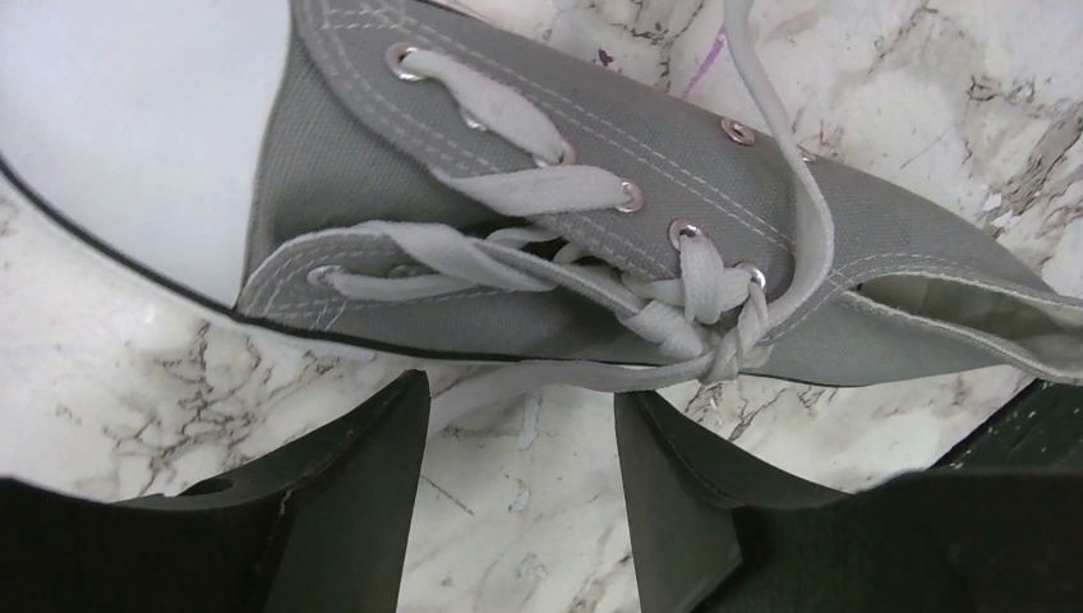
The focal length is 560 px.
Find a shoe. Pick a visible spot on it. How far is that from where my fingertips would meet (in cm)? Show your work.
Where the fingertips would meet: at (519, 383), depth ≈ 14.9 cm
Shoe: at (396, 184), depth ≈ 10.8 cm
Ahead = object depth − fingertip depth = 10.8 − 14.9 = -4.1 cm
Right of the fingertips ≈ -2.2 cm
Down from the fingertips ≈ -4.4 cm
Distance = √(ahead² + right² + down²) = √((-4.1)² + (-2.2)² + (-4.4)²) = 6.4 cm
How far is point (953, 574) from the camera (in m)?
0.032
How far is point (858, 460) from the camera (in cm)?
21.9
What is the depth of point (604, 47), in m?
0.156
